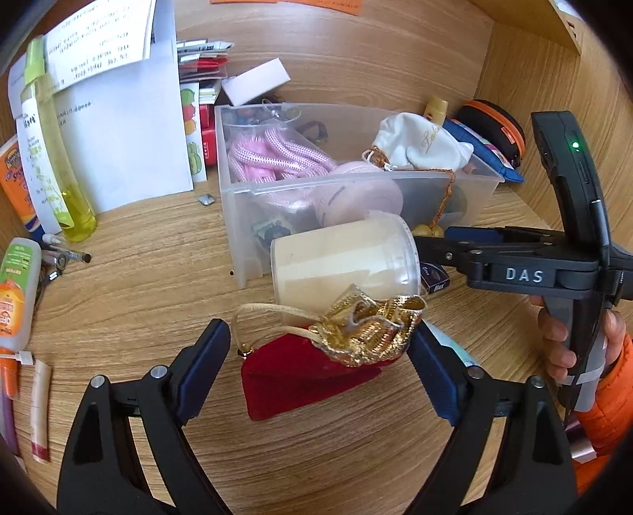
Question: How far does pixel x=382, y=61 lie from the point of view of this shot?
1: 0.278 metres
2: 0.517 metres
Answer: 1

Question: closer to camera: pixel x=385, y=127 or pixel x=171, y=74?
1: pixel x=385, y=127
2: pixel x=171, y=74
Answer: 2

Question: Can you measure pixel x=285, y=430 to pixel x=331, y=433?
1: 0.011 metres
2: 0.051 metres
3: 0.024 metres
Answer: 3

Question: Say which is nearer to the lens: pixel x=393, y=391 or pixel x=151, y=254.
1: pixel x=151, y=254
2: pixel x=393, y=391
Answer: 2

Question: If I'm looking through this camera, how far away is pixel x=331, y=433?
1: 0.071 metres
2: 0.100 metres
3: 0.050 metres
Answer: 2

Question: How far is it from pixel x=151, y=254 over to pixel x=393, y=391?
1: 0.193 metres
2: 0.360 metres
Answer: 1

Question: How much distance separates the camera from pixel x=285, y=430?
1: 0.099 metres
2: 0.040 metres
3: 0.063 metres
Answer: 1

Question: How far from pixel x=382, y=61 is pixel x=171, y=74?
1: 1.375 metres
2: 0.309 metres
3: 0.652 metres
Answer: 2

